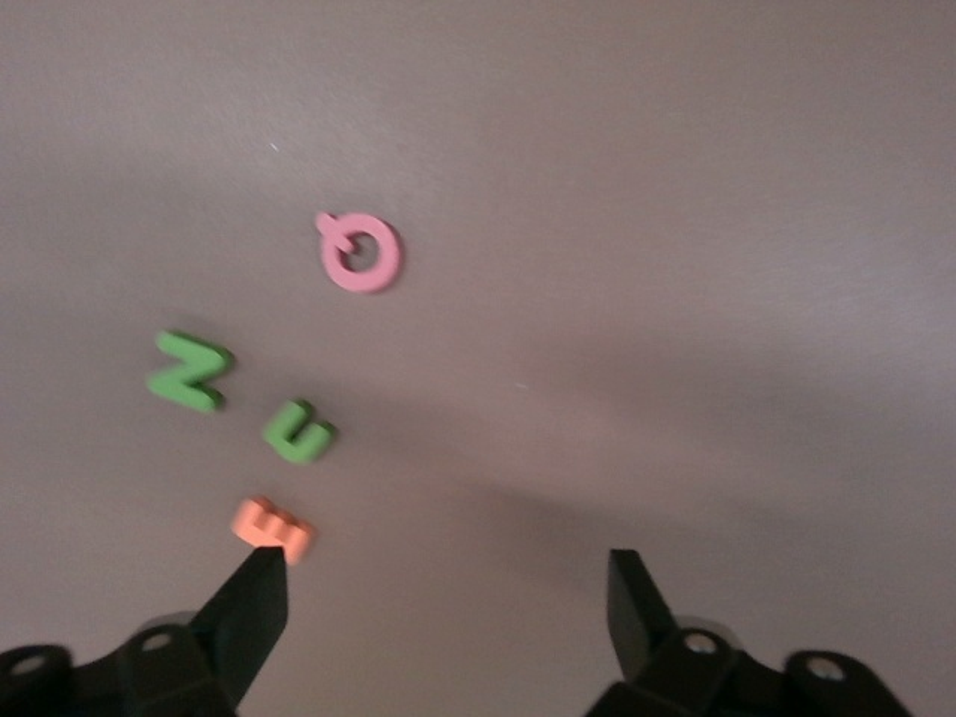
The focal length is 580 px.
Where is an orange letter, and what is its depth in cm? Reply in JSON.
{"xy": [274, 526], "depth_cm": 27.0}
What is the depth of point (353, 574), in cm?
27.9
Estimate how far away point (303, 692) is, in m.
0.293
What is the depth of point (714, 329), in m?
0.244
